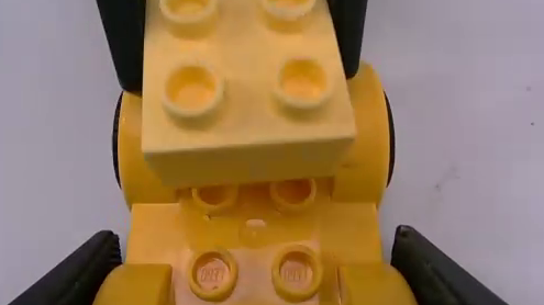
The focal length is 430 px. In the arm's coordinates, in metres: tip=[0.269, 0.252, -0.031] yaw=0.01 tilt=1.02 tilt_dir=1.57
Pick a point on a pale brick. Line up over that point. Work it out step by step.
Pale brick: pixel (247, 65)
Going straight down, the gripper lands at: (253, 253)
Error right in the image ≈ -0.001 m
Error up in the image ≈ 0.021 m
Image right, in the arm's axes = (cos(yaw), sin(yaw)) = (cos(0.01), sin(0.01)) = (1.000, 0.010)
Image up, in the arm's axes = (-sin(yaw), cos(yaw)) = (-0.010, 1.000)
Move = error right · image right + error up · image up = -0.001 · (1.000, 0.010) + 0.021 · (-0.010, 1.000) = (-0.001, 0.021) m
Target = tip + move = (0.269, 0.252) + (-0.001, 0.021) = (0.268, 0.273) m
Length of the move = √((-0.001)² + 0.021²) = 0.021 m
Lined up already (within 0.02 m)? 0.021 ≥ 0.02, so no
